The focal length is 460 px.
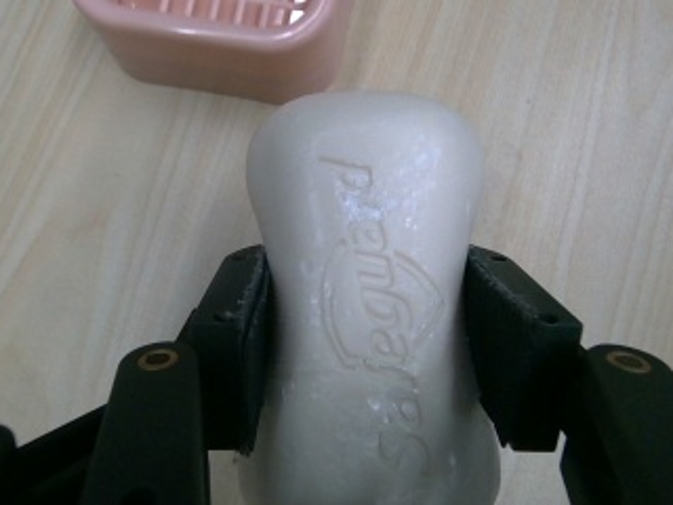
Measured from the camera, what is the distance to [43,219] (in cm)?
15.7

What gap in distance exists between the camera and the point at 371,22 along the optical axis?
17.0cm

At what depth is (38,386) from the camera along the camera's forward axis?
0.150m

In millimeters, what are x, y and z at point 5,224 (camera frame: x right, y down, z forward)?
(-117, -10, 157)

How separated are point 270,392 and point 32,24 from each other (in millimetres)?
177

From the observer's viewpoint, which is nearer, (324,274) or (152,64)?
(324,274)

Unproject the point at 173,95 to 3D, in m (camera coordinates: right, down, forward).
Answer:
(-0.060, -0.057, 0.165)

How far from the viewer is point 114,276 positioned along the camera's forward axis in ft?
0.509

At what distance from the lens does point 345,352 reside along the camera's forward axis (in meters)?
0.070

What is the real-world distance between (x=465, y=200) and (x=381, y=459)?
0.144 feet

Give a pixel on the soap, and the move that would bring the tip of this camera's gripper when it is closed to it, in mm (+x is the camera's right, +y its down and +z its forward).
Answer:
(373,261), offset (-1, -6, -41)

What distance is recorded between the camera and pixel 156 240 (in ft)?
0.515

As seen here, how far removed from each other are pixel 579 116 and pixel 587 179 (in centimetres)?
2.4

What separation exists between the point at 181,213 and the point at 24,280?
59mm

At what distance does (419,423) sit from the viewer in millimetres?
68

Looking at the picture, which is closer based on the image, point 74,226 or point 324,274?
point 324,274

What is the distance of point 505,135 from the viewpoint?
0.165m

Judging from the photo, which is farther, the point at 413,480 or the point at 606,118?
the point at 606,118
